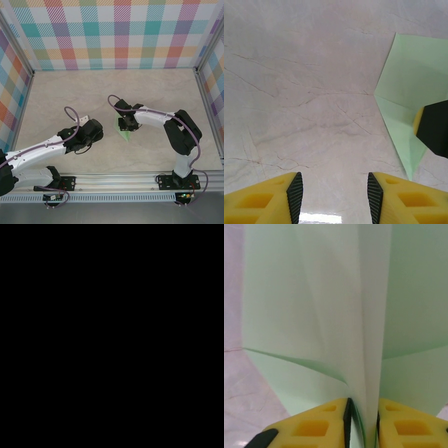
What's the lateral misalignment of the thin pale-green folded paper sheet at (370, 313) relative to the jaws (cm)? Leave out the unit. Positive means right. 0.5
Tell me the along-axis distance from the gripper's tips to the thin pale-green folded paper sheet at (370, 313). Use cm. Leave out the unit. 2.2
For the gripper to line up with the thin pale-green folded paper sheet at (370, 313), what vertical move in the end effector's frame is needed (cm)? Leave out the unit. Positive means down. -3.9
